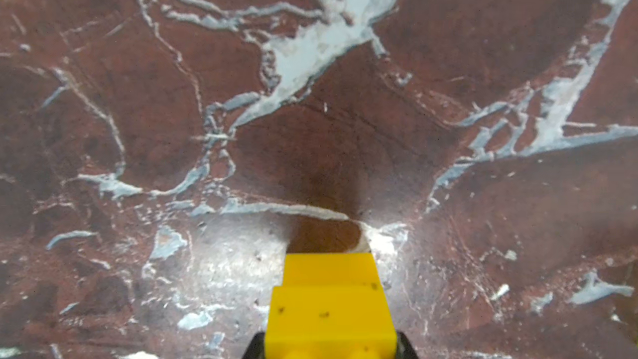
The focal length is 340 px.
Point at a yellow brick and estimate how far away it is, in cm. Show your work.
Location: (330, 337)
Endpoints: (265, 353), (395, 349)
Apparent span = √((395 − 265)² + (353 − 349)²) = 130 px
Actual span ≈ 3.1 cm
Depth = focal length × actual span / apparent span = 340 × 3.1 / 130 = 8.1 cm
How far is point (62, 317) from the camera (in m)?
0.12
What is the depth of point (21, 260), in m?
0.12
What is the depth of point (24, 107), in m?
0.10
